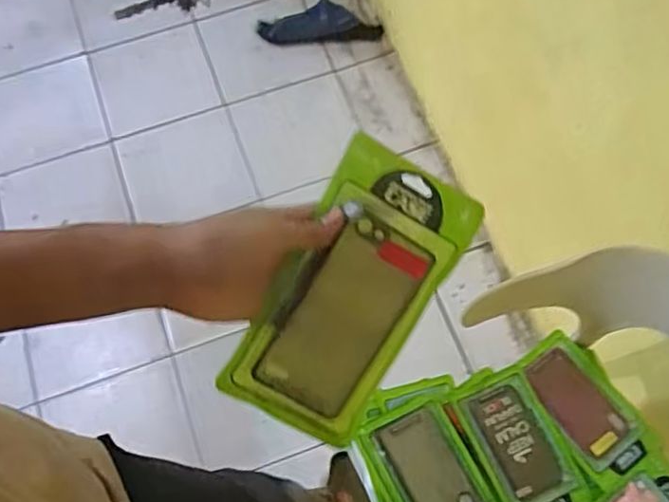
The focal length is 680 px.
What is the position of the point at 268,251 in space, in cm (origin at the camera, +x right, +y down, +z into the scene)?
(-4.3, 0.1, 44.0)

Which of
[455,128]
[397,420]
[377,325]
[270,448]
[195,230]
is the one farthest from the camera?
[455,128]

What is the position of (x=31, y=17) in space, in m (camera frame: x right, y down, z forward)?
(-0.755, -0.579, 1.742)

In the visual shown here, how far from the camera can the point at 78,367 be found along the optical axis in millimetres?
1396

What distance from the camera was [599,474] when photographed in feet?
2.748

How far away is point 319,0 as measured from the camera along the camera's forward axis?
1699mm

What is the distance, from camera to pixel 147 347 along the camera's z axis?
1.420 meters

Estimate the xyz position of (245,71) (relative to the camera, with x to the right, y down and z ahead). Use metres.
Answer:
(-0.224, -0.448, 1.738)

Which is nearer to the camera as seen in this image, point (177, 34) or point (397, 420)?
point (397, 420)

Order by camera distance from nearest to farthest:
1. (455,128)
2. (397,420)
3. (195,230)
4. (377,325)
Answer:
1. (195,230)
2. (377,325)
3. (397,420)
4. (455,128)

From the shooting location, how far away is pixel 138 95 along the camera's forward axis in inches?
66.50

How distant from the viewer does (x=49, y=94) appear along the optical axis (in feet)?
5.537

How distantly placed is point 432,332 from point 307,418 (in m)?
1.115

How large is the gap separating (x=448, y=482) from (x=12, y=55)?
1498mm

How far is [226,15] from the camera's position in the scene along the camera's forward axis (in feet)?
5.822

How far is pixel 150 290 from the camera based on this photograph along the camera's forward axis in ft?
1.419

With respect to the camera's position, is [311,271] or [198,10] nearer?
[311,271]

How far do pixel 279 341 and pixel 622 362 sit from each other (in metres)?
0.826

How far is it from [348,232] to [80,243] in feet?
0.571

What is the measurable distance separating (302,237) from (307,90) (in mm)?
1320

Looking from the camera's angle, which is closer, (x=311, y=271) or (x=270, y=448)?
(x=311, y=271)

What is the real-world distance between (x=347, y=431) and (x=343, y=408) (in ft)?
0.064

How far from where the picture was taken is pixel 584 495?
826mm
